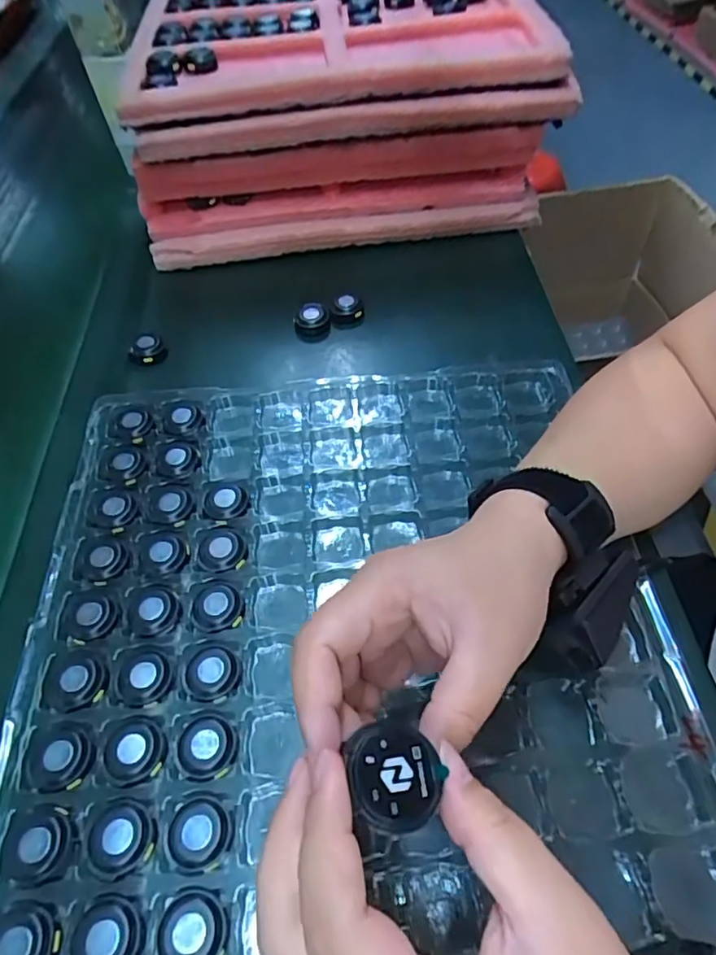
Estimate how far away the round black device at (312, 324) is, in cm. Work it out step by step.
Opposite edges: (312, 302), (312, 342)
Actual size ≈ 3.3 cm
Size in pixels = 342 - 302 = 40 px
Focal length ≈ 570 px
Depth = focal length * actual size / size in pixels = 570 * 3.3 / 40 = 47.0 cm
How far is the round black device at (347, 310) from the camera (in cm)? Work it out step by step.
Opposite edges: (347, 293), (347, 327)
Actual size ≈ 2.9 cm
Size in pixels = 327 - 293 = 34 px
Depth = focal length * actual size / size in pixels = 570 * 2.9 / 34 = 48.6 cm
